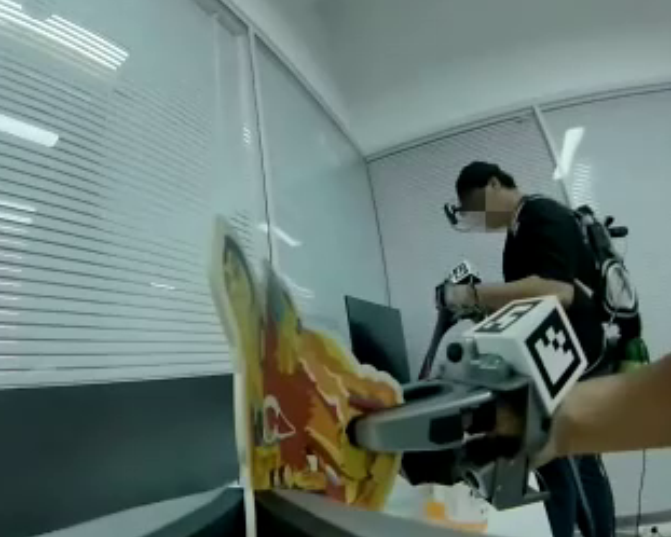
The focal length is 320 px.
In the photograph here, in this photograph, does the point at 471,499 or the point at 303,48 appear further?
the point at 303,48

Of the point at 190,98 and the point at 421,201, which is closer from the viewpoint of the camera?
the point at 190,98

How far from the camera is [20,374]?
0.968 ft

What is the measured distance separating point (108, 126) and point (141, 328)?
42.0cm

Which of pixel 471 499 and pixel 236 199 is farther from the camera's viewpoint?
pixel 236 199

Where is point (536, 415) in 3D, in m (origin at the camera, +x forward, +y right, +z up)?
(0.216, 0.151, -0.098)

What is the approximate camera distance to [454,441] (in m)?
0.21

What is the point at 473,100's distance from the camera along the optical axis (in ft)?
7.10

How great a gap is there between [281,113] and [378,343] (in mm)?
1002

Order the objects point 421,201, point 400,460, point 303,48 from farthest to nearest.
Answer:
point 421,201, point 303,48, point 400,460

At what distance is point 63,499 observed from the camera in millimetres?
267

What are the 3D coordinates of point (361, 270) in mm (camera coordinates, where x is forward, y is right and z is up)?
(1755, 136, -10)

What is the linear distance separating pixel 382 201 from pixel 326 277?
115.9 centimetres

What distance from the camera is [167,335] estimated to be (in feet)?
1.84

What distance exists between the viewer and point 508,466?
217 mm

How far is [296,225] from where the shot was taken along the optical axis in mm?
1186

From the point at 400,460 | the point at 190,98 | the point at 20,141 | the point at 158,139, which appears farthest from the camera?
the point at 190,98

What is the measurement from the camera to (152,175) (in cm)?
62.1

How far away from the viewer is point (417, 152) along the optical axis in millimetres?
2283

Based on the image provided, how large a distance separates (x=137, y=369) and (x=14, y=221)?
32.4 centimetres

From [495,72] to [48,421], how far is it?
111.33 inches

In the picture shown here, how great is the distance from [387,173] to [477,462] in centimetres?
227.4

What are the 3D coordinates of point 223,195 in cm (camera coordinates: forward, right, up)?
(83.2, -28.7, 20.2)
